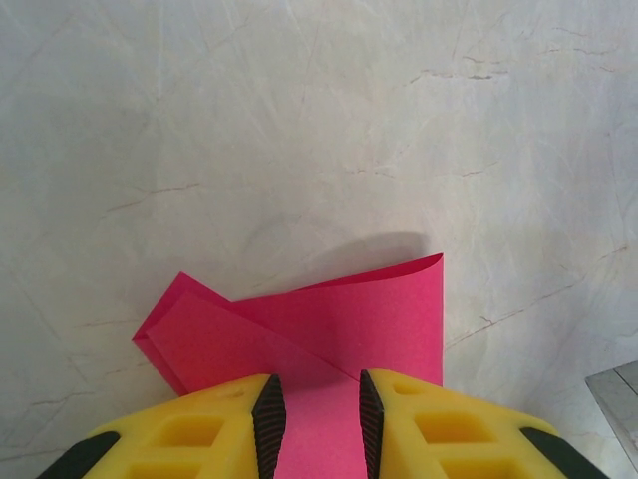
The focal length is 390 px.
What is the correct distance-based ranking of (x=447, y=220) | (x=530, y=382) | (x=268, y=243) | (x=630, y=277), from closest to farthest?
(x=268, y=243) → (x=447, y=220) → (x=530, y=382) → (x=630, y=277)

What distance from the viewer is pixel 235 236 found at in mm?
82

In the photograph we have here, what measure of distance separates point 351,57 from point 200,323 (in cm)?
6.7

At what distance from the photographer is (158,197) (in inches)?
2.86

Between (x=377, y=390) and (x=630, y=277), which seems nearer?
(x=377, y=390)

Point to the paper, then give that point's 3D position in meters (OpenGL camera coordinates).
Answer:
(339, 319), at (0.006, -0.020, -0.097)

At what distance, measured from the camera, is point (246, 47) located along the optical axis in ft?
0.25

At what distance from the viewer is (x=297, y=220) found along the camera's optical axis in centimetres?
8.8

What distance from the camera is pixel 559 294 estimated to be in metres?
0.15

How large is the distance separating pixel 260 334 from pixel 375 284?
0.03m

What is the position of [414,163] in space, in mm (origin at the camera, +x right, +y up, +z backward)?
(27, 21, -103)

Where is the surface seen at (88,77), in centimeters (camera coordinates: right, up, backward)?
(-3.7, 2.7, -6.4)

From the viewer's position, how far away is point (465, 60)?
10.7 centimetres

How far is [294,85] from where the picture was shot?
0.271 feet

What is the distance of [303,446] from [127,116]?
0.09 m

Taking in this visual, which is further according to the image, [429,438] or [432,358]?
[432,358]

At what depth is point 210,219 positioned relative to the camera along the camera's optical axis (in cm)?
7.8

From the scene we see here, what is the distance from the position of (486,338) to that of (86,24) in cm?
13.8
